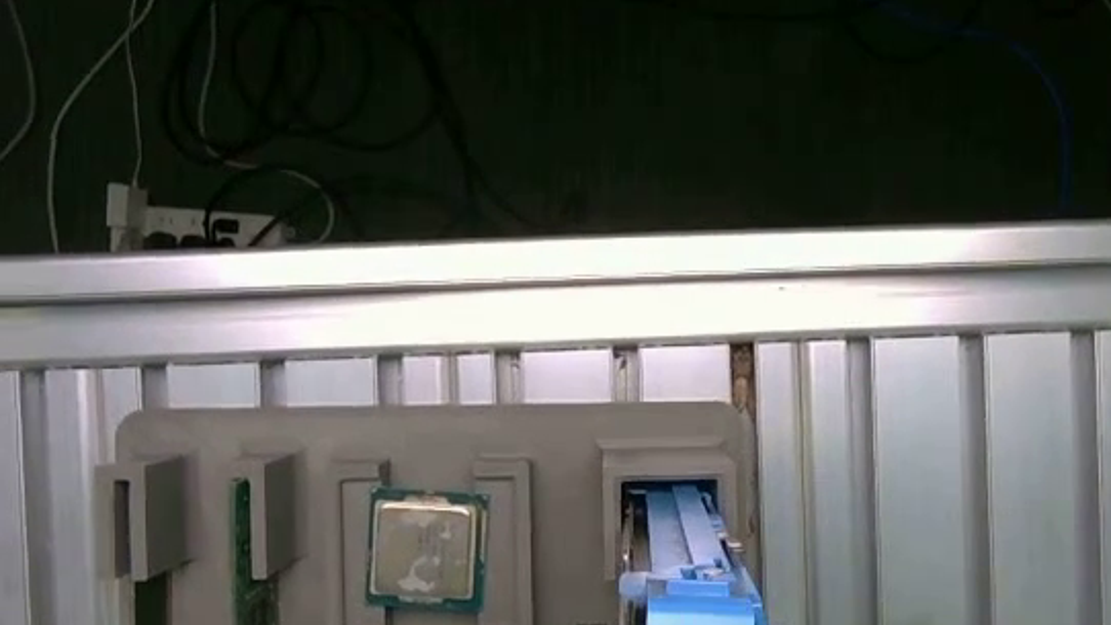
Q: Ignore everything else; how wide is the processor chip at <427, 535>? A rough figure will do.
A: 3 cm
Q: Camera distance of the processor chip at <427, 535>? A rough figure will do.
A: 25 cm
